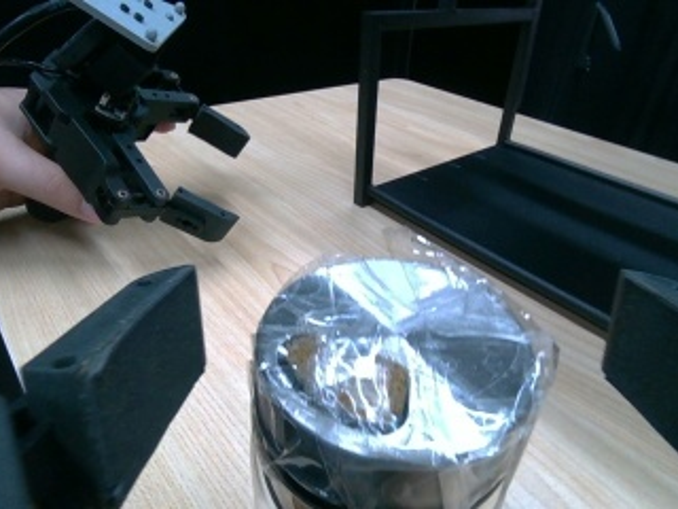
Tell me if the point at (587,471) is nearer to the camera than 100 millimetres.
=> nope
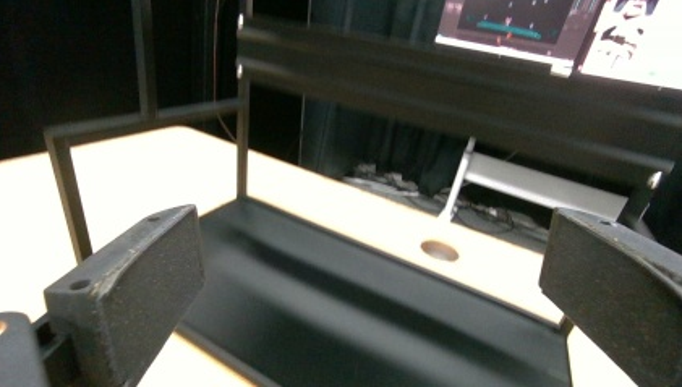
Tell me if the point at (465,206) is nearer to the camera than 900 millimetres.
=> nope
